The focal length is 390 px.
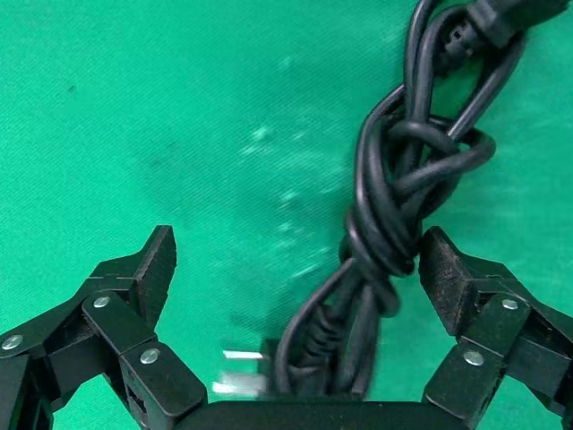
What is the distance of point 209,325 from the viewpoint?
0.19 m

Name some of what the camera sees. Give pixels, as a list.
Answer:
- power cord (394, 206)

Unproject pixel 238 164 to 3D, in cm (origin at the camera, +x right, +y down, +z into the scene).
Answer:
(-2.1, -2.2, 17.1)

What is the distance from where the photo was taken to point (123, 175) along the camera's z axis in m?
0.18

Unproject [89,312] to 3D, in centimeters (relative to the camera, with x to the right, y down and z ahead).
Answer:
(-5.2, 2.6, 10.0)

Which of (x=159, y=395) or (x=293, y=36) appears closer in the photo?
(x=159, y=395)

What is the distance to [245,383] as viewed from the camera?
7.72 inches

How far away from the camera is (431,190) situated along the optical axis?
14.6cm

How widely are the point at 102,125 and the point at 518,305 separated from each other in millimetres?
172

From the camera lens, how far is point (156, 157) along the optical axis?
17.4 cm

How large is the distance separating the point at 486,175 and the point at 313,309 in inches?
3.59

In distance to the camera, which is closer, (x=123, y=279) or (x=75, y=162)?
(x=123, y=279)

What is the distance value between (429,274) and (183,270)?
0.11m

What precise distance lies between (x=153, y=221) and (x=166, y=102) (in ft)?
0.18

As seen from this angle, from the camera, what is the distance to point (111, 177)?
7.00 inches

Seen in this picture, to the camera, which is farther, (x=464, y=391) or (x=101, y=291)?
(x=101, y=291)

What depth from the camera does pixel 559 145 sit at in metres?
0.16

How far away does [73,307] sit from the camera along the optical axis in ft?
0.34
